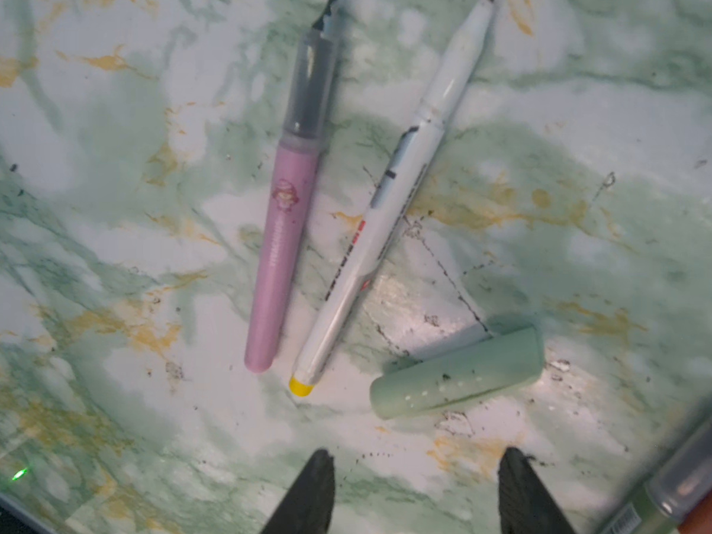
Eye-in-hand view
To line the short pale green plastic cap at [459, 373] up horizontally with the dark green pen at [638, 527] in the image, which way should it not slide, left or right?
left

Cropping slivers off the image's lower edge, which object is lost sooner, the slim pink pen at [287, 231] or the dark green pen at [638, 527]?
the dark green pen

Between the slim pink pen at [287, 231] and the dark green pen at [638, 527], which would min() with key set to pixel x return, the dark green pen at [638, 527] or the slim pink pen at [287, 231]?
the slim pink pen

